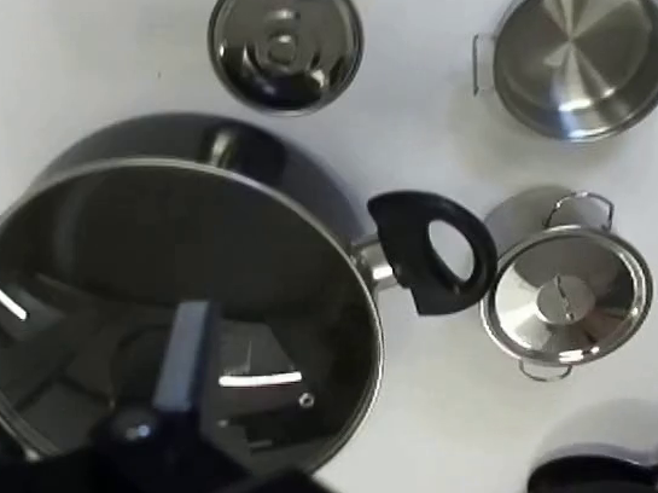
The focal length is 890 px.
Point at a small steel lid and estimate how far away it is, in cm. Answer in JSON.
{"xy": [287, 42], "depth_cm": 52.9}
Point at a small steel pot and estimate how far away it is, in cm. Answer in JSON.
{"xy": [566, 302], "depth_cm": 53.4}
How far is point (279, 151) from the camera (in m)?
0.528
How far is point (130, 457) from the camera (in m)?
0.109
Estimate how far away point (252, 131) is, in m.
0.544
